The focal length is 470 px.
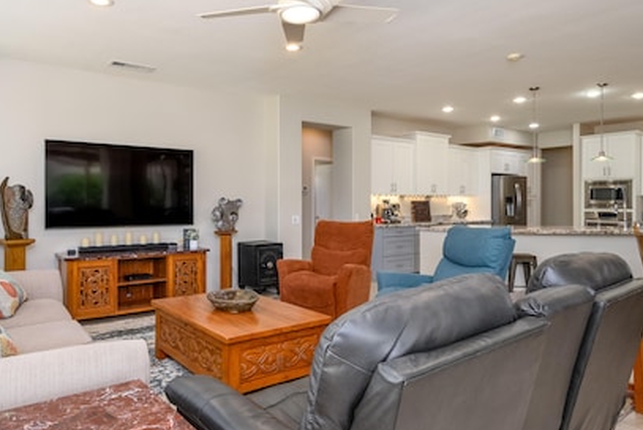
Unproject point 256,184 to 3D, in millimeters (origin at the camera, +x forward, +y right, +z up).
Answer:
(6246, -883, 419)

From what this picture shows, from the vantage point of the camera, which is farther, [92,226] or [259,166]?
[259,166]

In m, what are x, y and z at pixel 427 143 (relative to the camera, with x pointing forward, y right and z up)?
(8.22, 1.80, 1.25)

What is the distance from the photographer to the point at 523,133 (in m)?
9.64

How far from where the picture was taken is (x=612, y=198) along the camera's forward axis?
314 inches

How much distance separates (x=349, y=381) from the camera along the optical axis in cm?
104

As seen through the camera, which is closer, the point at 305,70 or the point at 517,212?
the point at 305,70

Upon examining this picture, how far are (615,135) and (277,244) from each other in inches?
232

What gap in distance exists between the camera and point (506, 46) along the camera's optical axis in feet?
14.2

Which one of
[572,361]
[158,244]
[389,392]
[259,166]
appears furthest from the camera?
[259,166]

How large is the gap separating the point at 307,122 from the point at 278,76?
1375mm

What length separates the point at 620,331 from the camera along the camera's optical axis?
1.90 meters

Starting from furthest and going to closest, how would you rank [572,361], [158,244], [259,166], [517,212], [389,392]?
[517,212]
[259,166]
[158,244]
[572,361]
[389,392]

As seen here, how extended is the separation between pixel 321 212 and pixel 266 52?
135 inches

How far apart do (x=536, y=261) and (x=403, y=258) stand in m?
2.27

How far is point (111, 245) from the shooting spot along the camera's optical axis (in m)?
4.99

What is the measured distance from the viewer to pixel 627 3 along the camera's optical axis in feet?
11.2

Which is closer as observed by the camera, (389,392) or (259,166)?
(389,392)

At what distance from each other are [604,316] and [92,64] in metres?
4.76

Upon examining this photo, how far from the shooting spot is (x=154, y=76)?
16.7 feet

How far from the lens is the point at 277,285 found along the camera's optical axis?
5.98 meters

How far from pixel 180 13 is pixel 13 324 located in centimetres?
239

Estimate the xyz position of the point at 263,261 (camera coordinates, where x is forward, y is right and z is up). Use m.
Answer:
(5.78, -0.73, -0.57)
